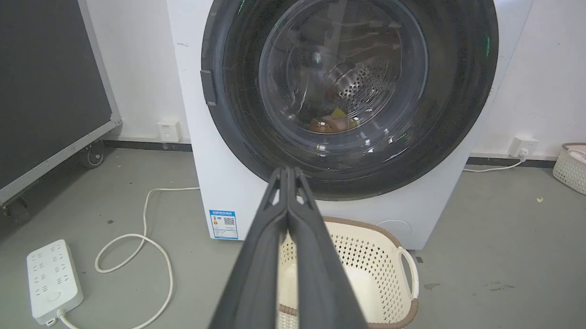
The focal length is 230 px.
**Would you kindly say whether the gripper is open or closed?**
It looks closed.

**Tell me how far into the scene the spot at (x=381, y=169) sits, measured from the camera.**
48 cm.

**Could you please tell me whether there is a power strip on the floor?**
Yes, on the left.

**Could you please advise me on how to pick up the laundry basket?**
Grip it gently by its rim or side handle, and keep it level as you lift.

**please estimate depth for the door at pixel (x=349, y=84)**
47 cm.

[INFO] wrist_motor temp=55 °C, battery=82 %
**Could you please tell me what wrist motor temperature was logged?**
The logged wrist motor temperature was 55 °C.

